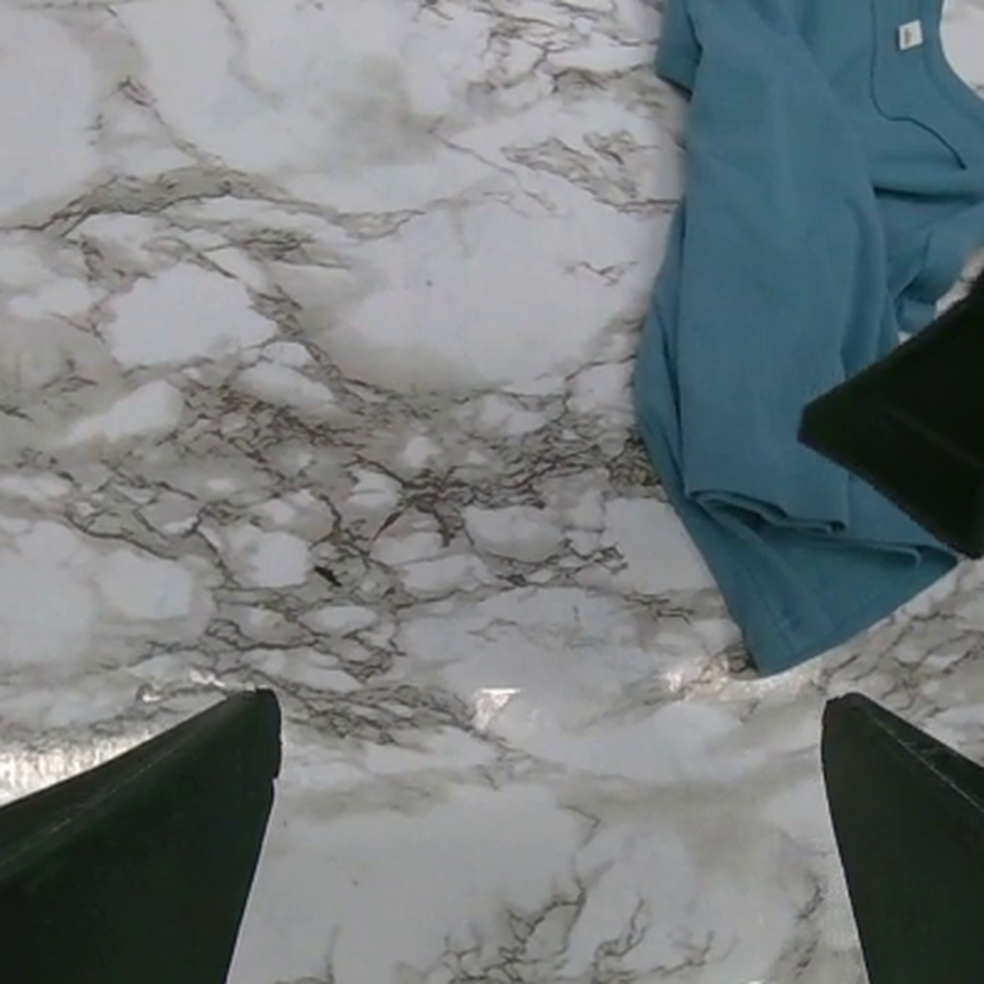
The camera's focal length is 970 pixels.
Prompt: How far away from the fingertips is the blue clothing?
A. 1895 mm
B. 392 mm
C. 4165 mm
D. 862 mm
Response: B.

